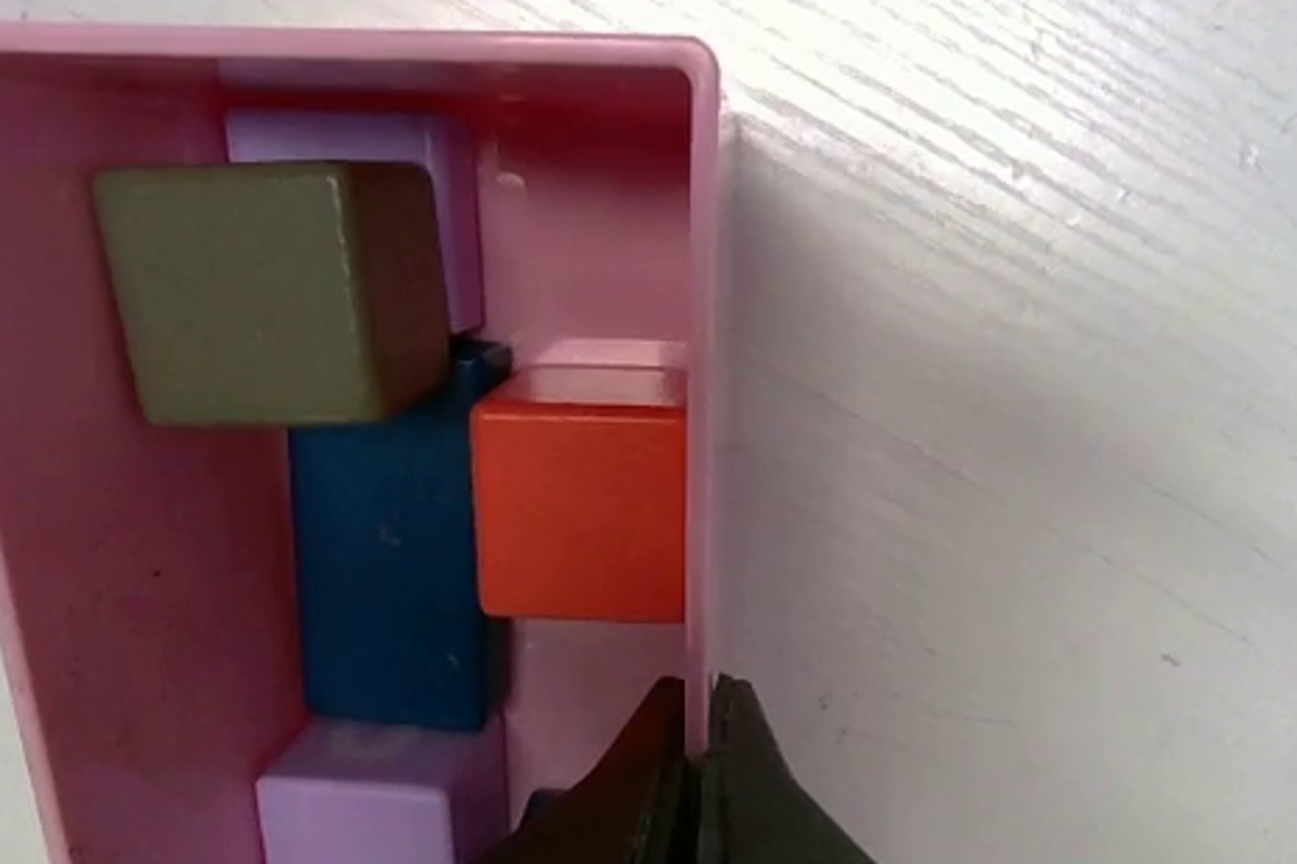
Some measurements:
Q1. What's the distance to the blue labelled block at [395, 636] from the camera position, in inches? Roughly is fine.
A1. about 6 in

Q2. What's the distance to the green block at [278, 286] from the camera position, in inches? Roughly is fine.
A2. about 5 in

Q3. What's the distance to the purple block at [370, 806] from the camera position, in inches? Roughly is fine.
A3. about 6 in

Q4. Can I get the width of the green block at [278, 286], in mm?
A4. about 37 mm

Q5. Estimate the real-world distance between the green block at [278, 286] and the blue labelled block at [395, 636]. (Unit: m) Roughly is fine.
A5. about 0.06 m

